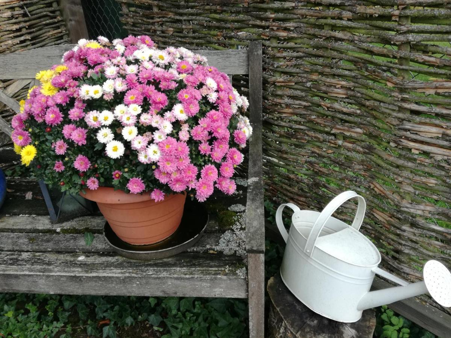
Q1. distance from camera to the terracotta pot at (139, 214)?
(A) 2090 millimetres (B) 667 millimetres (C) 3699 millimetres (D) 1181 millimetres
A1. (D)

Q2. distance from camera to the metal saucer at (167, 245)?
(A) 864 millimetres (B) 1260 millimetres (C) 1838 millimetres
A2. (B)

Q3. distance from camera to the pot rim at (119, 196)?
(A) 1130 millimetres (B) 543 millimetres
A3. (A)

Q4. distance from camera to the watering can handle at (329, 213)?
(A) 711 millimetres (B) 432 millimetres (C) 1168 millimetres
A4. (C)

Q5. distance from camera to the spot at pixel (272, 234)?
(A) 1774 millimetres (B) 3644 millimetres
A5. (A)

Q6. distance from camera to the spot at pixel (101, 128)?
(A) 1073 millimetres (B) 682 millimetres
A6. (A)

